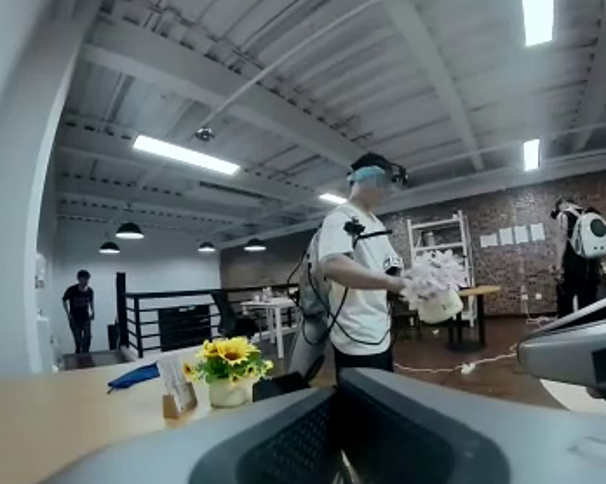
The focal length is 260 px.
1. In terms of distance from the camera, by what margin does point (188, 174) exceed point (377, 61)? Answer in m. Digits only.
1.77
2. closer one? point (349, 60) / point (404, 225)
point (349, 60)
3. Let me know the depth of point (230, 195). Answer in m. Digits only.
4.65
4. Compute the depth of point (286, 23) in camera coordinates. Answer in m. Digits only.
1.65
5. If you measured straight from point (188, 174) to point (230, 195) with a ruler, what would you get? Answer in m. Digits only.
0.96
